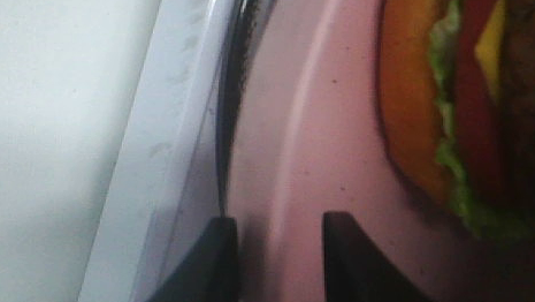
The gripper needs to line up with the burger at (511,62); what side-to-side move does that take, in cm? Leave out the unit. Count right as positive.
6.1

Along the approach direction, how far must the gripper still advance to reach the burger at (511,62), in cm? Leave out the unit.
4.0

